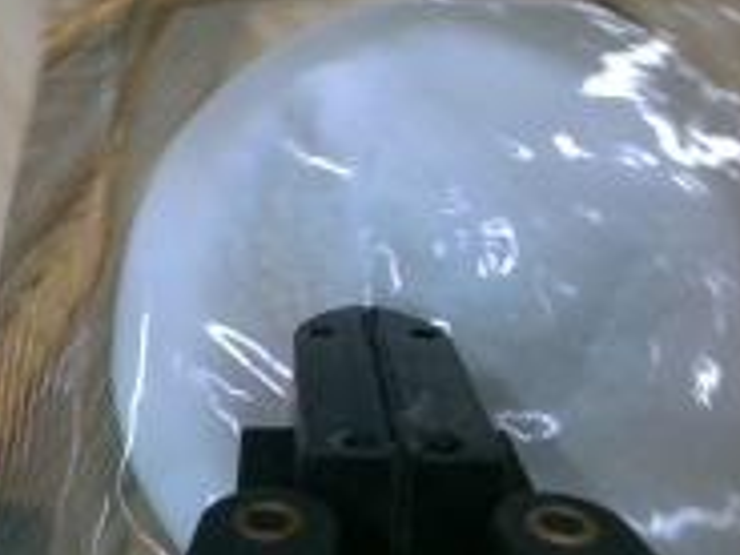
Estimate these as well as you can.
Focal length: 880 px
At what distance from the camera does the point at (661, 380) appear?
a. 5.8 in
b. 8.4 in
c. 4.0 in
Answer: c
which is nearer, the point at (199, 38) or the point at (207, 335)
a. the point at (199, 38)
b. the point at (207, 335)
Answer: b
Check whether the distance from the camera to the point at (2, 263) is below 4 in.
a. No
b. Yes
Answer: a
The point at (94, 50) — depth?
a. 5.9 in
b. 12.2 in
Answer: a
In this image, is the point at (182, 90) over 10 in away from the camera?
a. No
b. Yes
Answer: a
